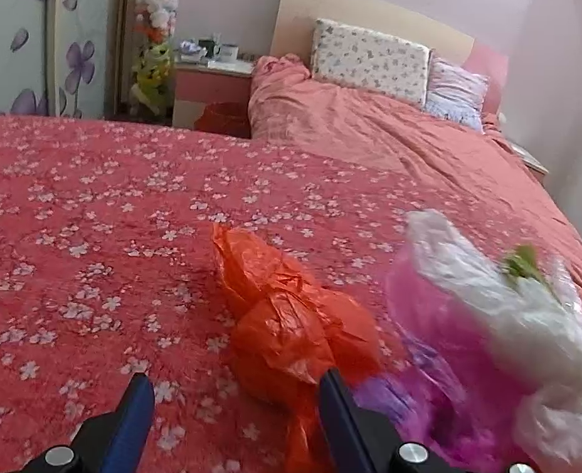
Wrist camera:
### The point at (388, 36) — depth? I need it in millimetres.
1892 millimetres.

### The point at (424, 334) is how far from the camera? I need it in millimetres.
156 millimetres.

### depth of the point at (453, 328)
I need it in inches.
6.0 inches.

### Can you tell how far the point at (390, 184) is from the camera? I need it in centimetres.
41.2 centimetres.

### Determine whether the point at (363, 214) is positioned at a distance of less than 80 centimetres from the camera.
Yes.

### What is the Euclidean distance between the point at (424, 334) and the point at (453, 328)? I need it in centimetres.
1.3 centimetres.

